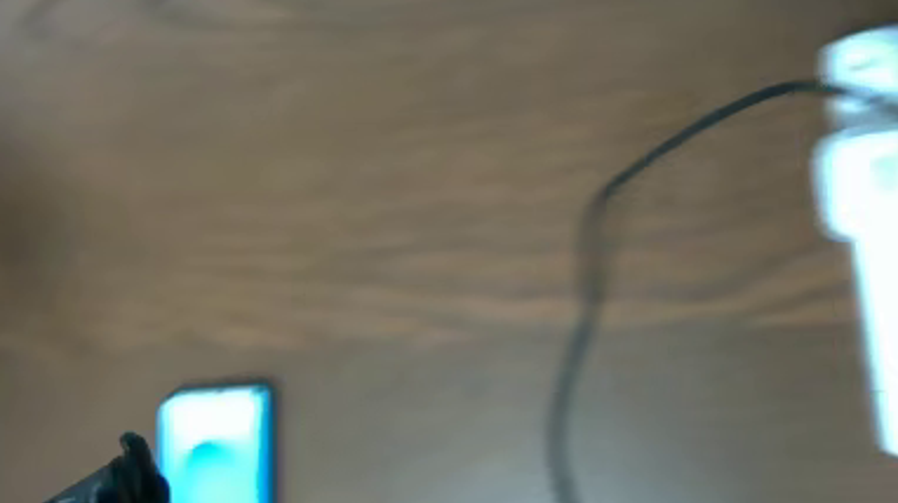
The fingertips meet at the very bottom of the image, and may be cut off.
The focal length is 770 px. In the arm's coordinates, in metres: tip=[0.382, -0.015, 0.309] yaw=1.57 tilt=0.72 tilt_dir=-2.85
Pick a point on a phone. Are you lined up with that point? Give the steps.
Phone: at (215, 428)
Spot straight below the gripper: (678, 428)
Gap right in the image ≈ -0.274 m
Gap up in the image ≈ -0.004 m
Image right, in the arm's axes = (cos(yaw), sin(yaw)) = (cos(1.57), sin(1.57)) = (0.001, 1.000)
Image up, in the arm's axes = (-sin(yaw), cos(yaw)) = (-1.000, 0.001)
Move = gap right × image right + gap up × image up = -0.274 × (0.001, 1.000) + (-0.004) × (-1.000, 0.001) = (0.004, -0.274) m
Goal = tip + move = (0.382, -0.015) + (0.004, -0.274) = (0.386, -0.289) m
Distance to move = √(0.004² + (-0.274)²) = 0.274 m
Lined up (within 0.02 m)? 0.274 ≥ 0.02, so no
